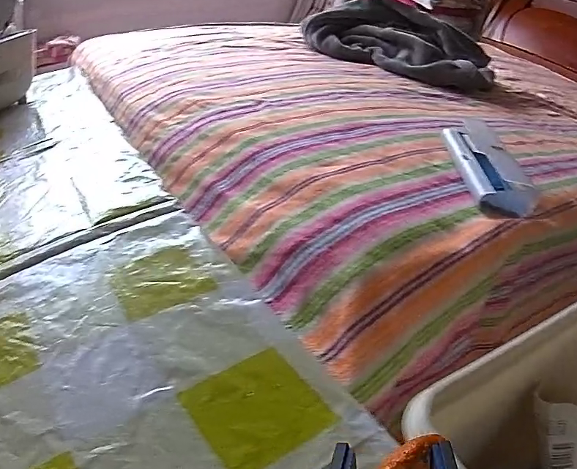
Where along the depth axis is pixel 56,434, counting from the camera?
17.0cm.
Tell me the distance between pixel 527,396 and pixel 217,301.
20.7cm.
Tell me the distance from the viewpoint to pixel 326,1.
258.1cm.
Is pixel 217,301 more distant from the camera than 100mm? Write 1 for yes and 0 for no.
1
